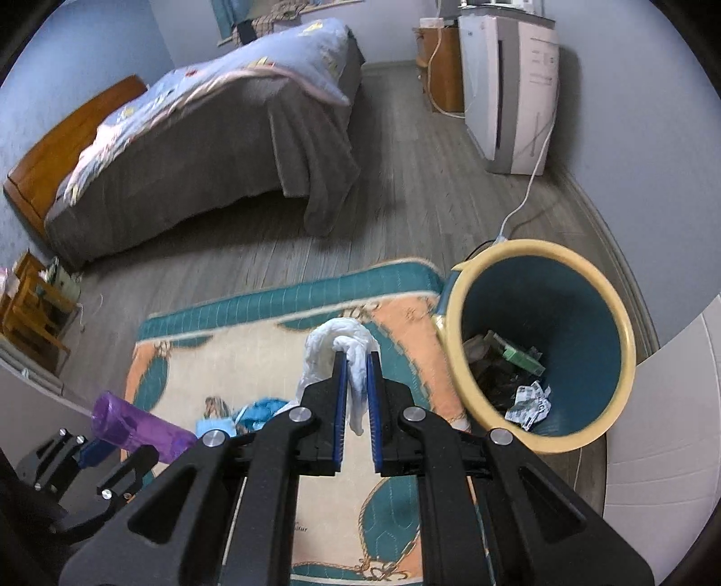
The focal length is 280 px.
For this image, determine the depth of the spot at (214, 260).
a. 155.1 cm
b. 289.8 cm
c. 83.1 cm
c
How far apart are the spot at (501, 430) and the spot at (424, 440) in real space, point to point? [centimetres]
2.4 cm.
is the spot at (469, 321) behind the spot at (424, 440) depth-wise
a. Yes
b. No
a
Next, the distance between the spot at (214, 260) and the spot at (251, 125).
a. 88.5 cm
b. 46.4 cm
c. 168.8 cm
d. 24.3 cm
b
